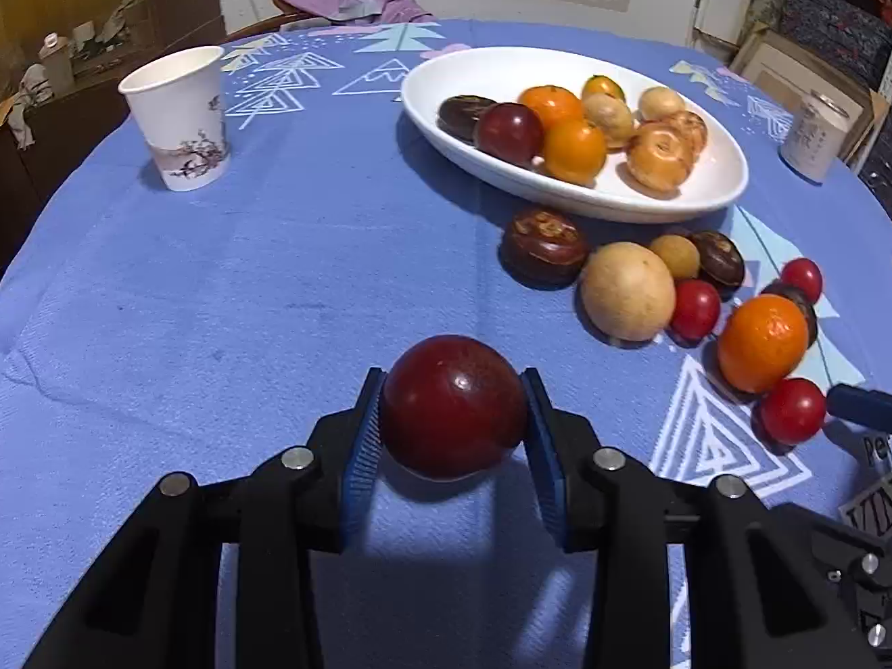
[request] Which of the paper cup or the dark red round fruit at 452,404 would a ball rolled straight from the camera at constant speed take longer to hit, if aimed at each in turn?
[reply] the paper cup
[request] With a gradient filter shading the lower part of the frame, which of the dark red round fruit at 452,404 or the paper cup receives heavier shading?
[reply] the dark red round fruit
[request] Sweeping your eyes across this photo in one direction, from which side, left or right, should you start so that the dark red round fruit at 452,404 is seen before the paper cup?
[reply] right
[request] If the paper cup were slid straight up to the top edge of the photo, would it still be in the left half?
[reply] yes
